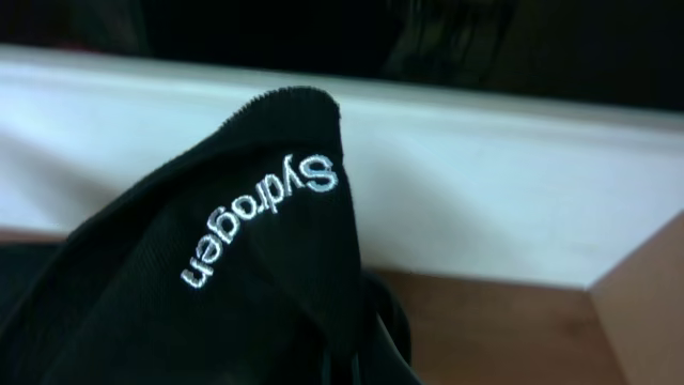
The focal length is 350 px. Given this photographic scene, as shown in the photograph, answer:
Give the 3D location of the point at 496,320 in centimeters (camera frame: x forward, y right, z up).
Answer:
(66.0, 30.2, -24.7)

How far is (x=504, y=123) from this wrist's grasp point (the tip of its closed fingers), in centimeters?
44.9

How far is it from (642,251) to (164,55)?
2.831 feet

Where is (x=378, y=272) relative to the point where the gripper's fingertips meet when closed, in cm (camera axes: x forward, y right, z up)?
(62.1, 8.3, -13.2)

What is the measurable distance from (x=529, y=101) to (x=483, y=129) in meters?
0.082

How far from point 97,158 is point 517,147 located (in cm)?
64.6

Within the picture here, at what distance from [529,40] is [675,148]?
0.811ft

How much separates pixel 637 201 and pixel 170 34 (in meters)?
0.755

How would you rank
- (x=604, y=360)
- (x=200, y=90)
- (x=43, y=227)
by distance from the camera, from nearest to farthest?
(x=200, y=90) → (x=604, y=360) → (x=43, y=227)

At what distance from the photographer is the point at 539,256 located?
65.5 cm

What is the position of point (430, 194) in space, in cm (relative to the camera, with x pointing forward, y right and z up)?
(56.3, 14.8, -0.5)

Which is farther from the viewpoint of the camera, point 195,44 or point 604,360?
point 604,360

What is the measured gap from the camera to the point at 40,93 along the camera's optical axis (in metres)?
0.480

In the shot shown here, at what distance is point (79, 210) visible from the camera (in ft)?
2.135

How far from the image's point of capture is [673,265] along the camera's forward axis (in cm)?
55.1

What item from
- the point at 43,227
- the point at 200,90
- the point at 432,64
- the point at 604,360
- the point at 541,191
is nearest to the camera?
the point at 200,90

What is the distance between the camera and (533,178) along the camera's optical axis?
1.714ft

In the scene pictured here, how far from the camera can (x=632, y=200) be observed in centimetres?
53.9

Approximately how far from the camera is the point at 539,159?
498 millimetres

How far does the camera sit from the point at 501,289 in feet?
2.321

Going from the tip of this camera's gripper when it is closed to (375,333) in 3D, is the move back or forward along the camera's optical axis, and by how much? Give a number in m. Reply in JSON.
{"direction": "back", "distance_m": 0.024}

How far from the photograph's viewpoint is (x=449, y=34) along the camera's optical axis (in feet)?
1.566

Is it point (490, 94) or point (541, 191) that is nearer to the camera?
point (490, 94)

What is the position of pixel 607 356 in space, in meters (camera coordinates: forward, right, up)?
(0.624, 0.489, -0.301)

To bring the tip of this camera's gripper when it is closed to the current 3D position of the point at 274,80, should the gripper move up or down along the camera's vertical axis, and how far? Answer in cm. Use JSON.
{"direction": "up", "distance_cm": 19.1}

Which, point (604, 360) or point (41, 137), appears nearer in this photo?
point (41, 137)

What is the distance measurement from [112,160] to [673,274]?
92.0cm
